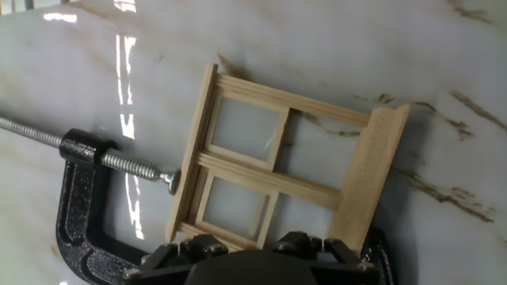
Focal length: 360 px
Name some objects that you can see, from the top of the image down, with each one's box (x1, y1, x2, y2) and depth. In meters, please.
1. wooden window frame: [166, 64, 410, 251]; 0.250 m
2. black metal C-clamp: [56, 129, 147, 284]; 0.320 m

